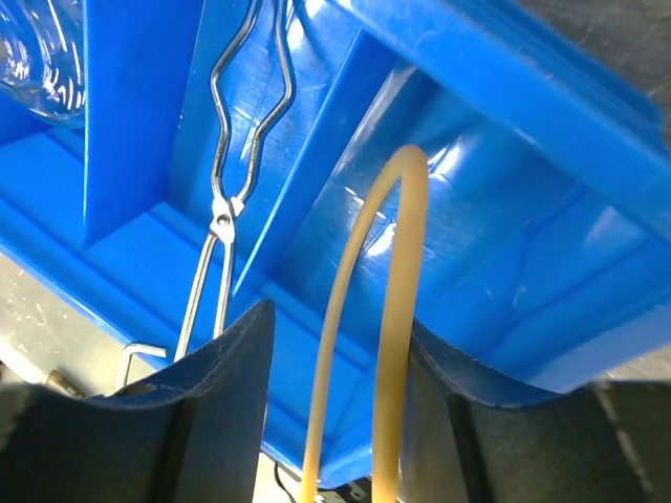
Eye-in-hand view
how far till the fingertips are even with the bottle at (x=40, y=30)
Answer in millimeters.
72
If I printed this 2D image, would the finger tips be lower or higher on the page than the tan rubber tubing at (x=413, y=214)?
lower
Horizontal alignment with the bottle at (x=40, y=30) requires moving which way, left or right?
left
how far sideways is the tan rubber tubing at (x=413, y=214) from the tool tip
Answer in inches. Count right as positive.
+0.9
